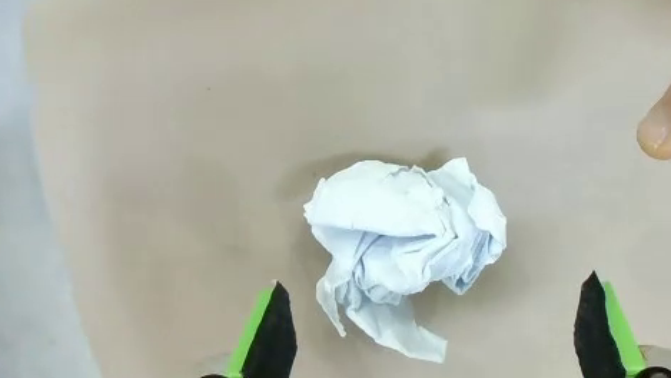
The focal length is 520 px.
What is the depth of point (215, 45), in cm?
15.9
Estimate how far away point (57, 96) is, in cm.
15.3
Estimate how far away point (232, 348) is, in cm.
17.5
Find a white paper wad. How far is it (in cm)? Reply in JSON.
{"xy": [405, 239], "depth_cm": 13.7}
